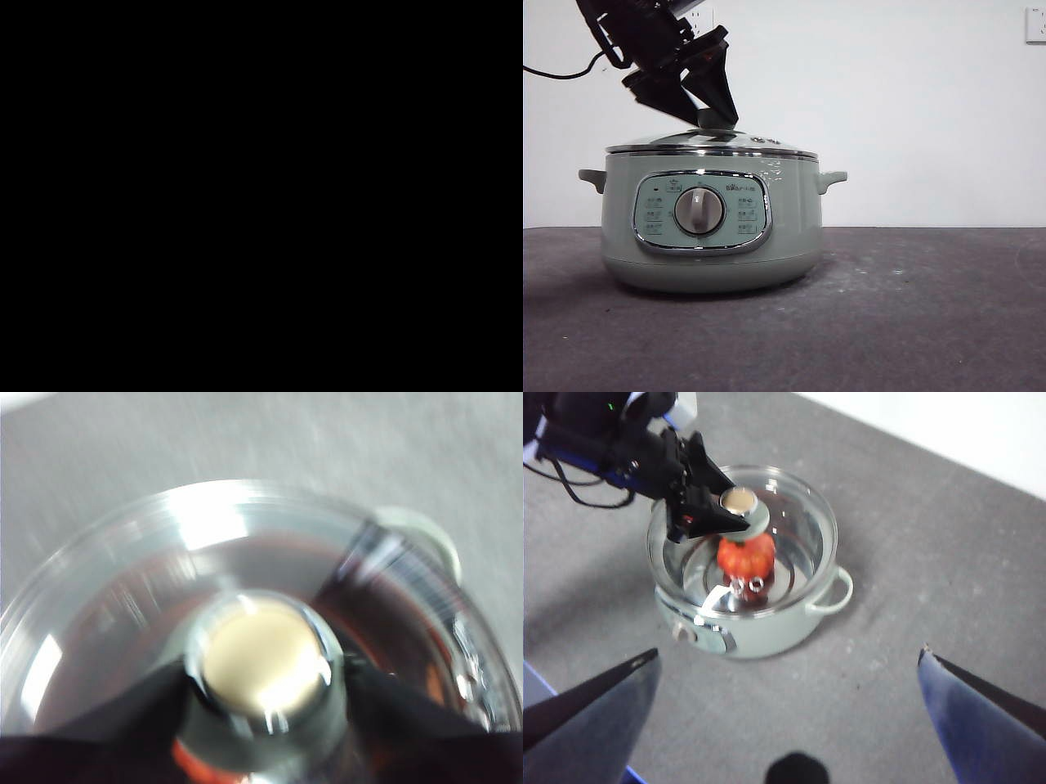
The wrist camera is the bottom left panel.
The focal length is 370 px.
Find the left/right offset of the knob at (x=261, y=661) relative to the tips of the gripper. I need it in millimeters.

2 left

